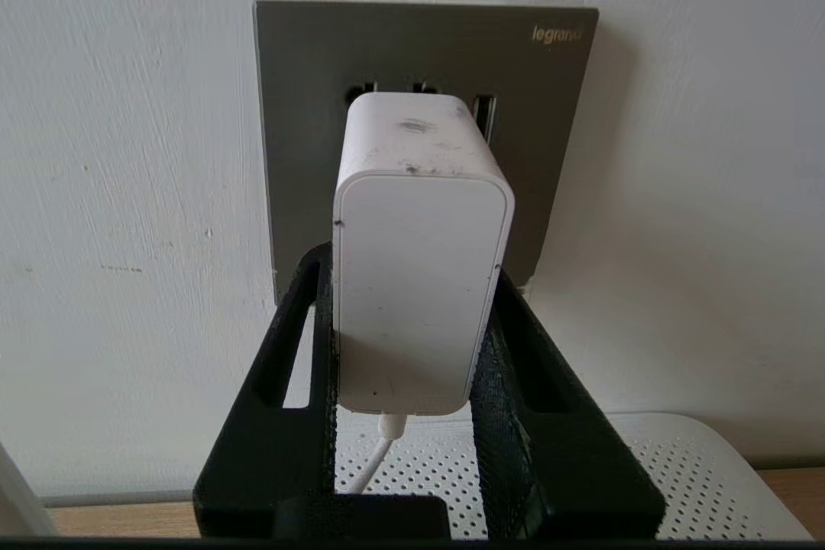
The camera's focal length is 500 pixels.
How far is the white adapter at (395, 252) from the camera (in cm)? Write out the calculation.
Physical span ≈ 3.0 cm
Edges: (333, 249), (501, 259)
Span in pixels = √((501 − 333)² + (259 − 249)²) = 168 px
Distance = focal length × physical span ÷ span in pixels = 500 × 3.0 ÷ 168 = 8.9 cm
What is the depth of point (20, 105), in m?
0.137
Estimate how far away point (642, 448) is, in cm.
21.1
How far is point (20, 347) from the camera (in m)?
0.182
